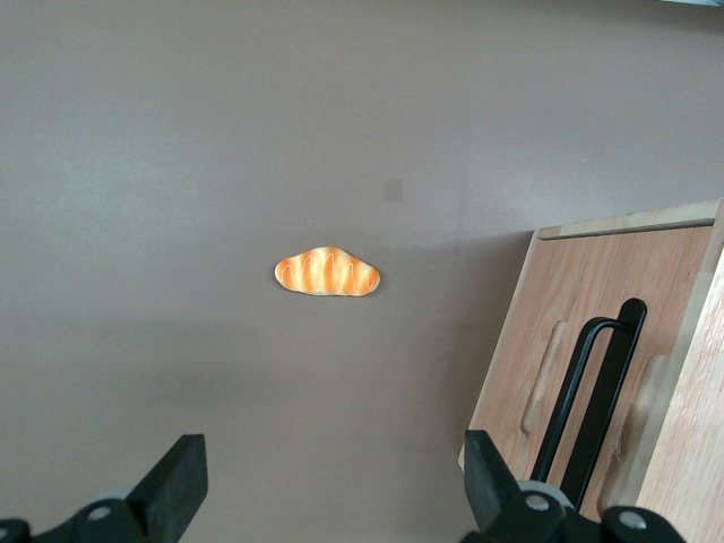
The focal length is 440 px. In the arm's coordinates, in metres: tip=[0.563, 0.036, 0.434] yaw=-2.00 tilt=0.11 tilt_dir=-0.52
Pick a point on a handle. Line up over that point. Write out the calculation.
Handle: pixel (627, 327)
Going straight down, the gripper lands at: (351, 298)
Gap right in the picture ≈ 0.216 m
Gap up in the picture ≈ 0.003 m
Picture right, in the arm's axes = (cos(yaw), sin(yaw)) = (cos(-2.00), sin(-2.00)) = (-0.416, -0.909)
Picture up, in the arm's axes = (-sin(yaw), cos(yaw)) = (0.909, -0.416)
Move = gap right × picture right + gap up × picture up = 0.216 × (-0.416, -0.909) + 0.003 × (0.909, -0.416) = (-0.087, -0.198) m
Target = tip + move = (0.563, 0.036) + (-0.087, -0.198) = (0.476, -0.162) m
Distance to move = √((-0.087)² + (-0.198)²) = 0.216 m
Lined up before the move (within 0.02 m)? 0.216 ≥ 0.02, so no
